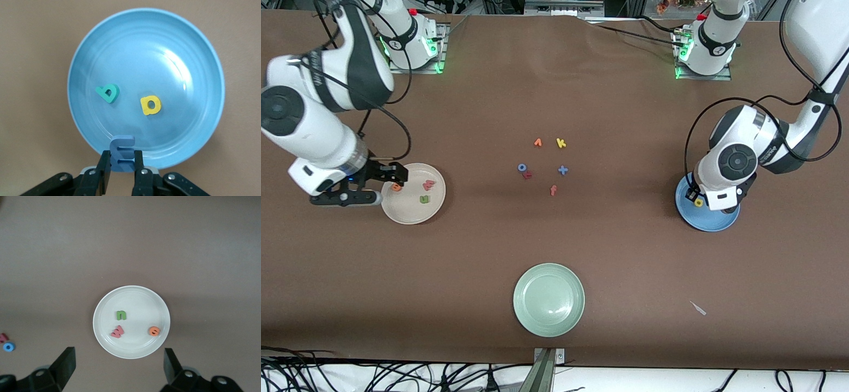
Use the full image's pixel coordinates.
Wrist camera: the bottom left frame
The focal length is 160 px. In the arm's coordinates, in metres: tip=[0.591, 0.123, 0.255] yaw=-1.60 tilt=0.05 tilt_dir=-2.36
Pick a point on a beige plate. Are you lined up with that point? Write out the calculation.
Beige plate: pixel (131, 293)
Where the gripper would land: (122, 303)
Gap right in the image ≈ 0.023 m
Gap up in the image ≈ 0.025 m
Image right, in the arm's axes = (cos(yaw), sin(yaw)) = (cos(-1.60), sin(-1.60)) = (-0.029, -1.000)
Image up, in the arm's axes = (-sin(yaw), cos(yaw)) = (1.000, -0.029)
Move = gap right * image right + gap up * image up = 0.023 * (-0.029, -1.000) + 0.025 * (1.000, -0.029) = (0.024, -0.024) m
New position = tip + move = (0.591, 0.123) + (0.024, -0.024) = (0.615, 0.099) m
Length of the move = sqrt(0.024^2 + (-0.024)^2) = 0.034 m
Lined up (within 0.02 m)? 0.034 >= 0.02, so no
